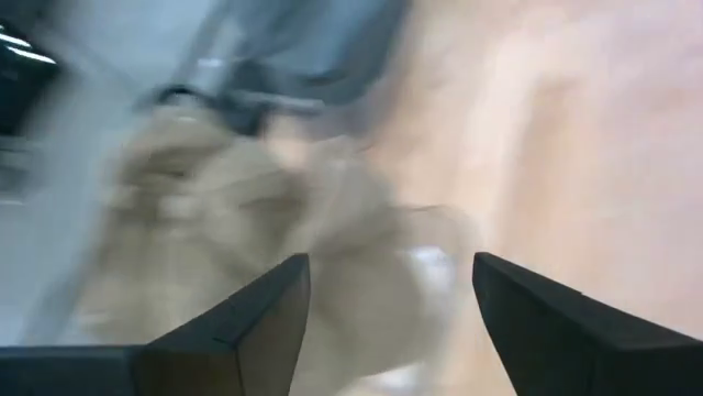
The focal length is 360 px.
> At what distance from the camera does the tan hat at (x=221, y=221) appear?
22.4 centimeters
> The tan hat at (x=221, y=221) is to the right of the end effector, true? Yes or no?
no
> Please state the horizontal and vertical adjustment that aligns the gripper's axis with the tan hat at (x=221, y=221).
left by 9.4 centimeters, down by 3.3 centimeters
